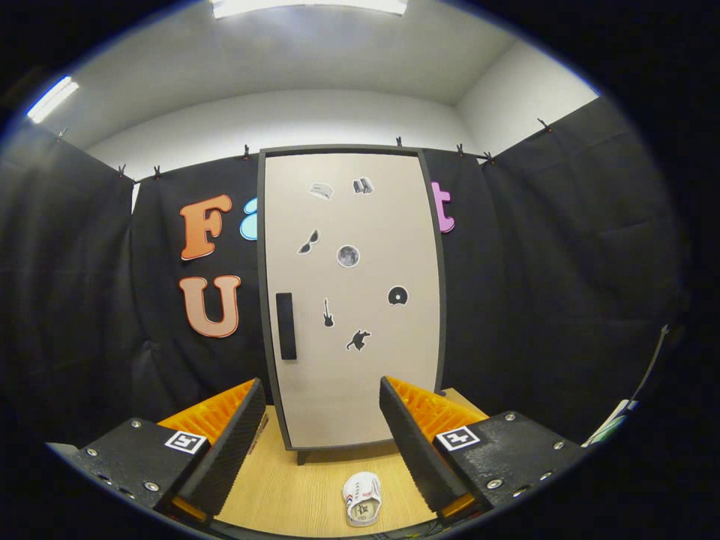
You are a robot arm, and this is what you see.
The surface at x=429, y=166 lies at a distance from the surface at x=253, y=240 of about 988 mm.
Measured from the camera, the surface at x=484, y=208 is 1181 mm away.
The scene depth at the surface at x=447, y=224 is 1179 mm.
As for the surface at x=325, y=217 and the surface at x=253, y=240, the farther away is the surface at x=253, y=240.
When the surface at x=463, y=334 and the surface at x=349, y=454 are compared by camera distance, the farther is the surface at x=463, y=334.
The surface at x=429, y=166 lies at roughly 1178 mm from the camera.
Taking depth into account, the surface at x=484, y=208 and the surface at x=463, y=334 are 773 mm apart.
